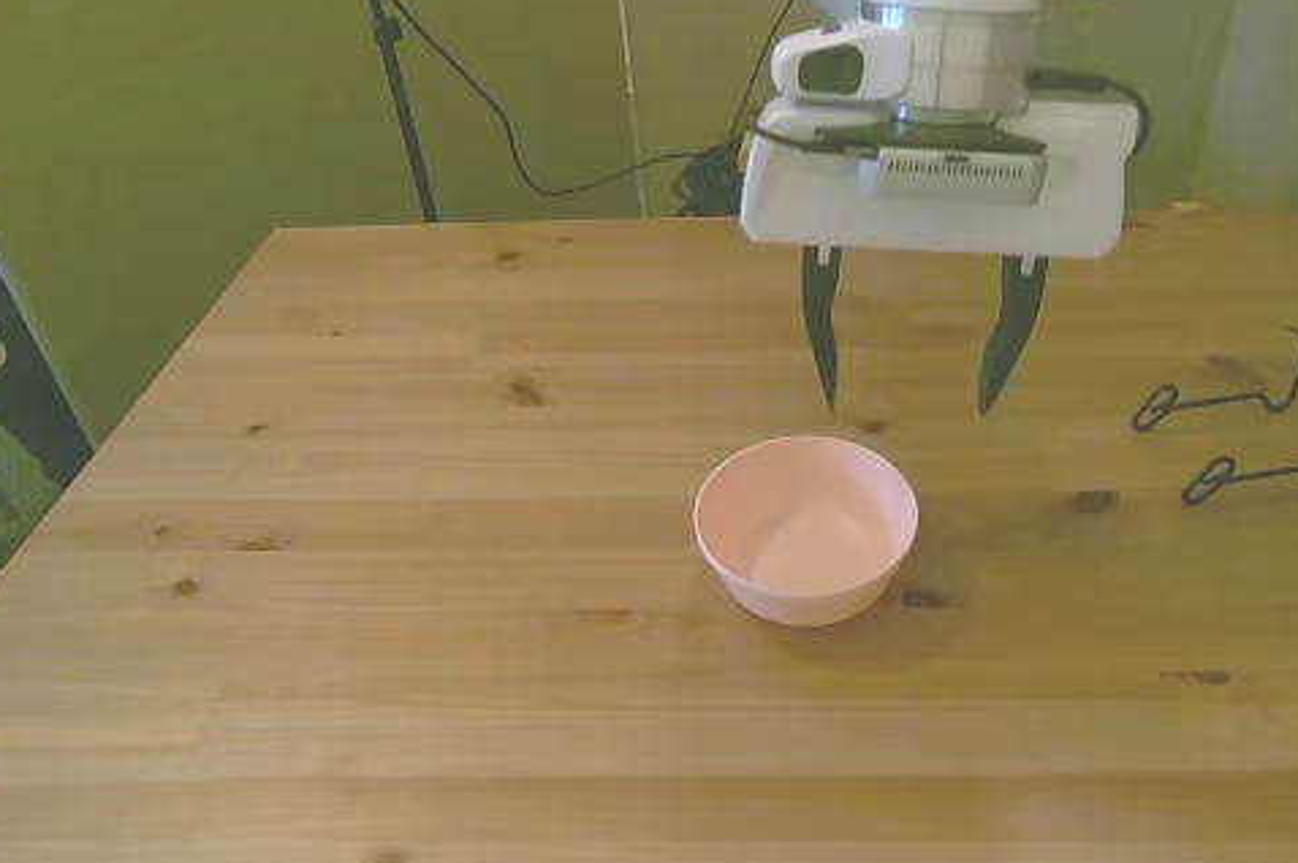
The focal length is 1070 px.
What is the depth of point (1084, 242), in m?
0.557
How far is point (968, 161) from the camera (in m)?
0.547
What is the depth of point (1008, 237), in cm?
55.7
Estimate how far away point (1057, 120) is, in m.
0.537
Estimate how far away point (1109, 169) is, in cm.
54.3
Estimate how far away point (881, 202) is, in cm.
55.3
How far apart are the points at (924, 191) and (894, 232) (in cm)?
2.6
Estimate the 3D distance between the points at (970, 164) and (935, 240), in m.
0.043
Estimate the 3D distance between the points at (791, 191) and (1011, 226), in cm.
11.5
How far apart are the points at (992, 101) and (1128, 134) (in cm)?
8.8
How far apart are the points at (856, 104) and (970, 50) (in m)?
0.061
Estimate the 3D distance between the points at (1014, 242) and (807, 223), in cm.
10.8
